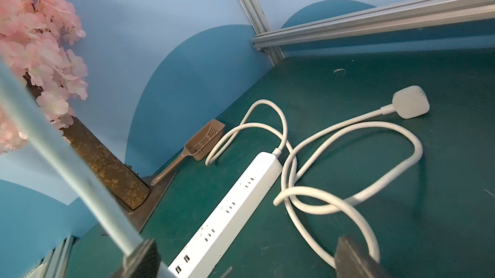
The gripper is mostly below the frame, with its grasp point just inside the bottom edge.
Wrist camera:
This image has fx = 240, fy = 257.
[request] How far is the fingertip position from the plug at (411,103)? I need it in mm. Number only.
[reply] 302
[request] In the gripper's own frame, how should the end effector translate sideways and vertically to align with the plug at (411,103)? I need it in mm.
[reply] 209 to the right; 28 down
